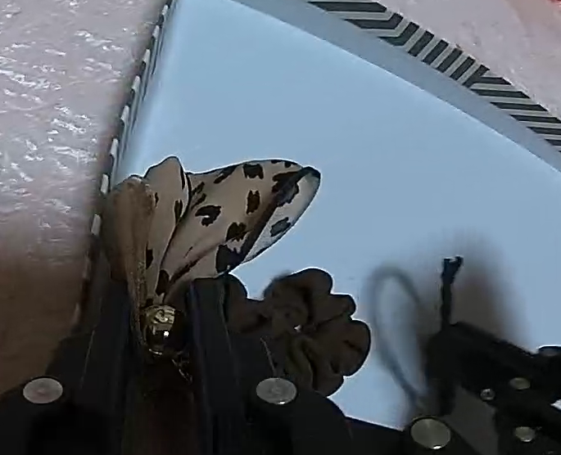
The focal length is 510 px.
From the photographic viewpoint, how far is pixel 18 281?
143mm

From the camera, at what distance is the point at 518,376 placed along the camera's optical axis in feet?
0.568

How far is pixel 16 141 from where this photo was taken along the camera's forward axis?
159mm

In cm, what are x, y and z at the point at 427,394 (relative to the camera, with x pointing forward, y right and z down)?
(20.6, 6.6, 7.3)

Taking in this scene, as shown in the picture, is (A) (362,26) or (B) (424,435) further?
(A) (362,26)

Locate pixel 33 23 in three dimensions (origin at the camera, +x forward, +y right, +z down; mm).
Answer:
(180, -101, -85)

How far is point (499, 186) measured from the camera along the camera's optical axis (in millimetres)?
290

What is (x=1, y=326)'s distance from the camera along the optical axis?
13.5 cm

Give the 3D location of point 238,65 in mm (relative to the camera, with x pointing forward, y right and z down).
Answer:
(220, -18, -73)

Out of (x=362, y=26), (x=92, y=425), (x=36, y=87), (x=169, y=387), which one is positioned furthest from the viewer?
(x=362, y=26)

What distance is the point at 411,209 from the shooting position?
0.789ft

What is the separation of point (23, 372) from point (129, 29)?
0.151 m

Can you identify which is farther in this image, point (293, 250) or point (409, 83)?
point (409, 83)

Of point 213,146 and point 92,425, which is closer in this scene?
point 92,425

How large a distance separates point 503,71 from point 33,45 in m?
0.353

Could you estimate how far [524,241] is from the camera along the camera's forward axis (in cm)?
28.4

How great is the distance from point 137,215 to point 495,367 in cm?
14.8

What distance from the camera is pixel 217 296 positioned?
0.112 metres

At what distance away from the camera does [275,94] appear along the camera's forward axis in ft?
0.736

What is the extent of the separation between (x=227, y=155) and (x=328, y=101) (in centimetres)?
7.0

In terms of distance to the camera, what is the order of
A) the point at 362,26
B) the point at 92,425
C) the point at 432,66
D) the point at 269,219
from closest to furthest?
1. the point at 92,425
2. the point at 269,219
3. the point at 362,26
4. the point at 432,66

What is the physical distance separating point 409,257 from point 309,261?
0.056 metres

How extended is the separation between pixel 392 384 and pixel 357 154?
0.105 m
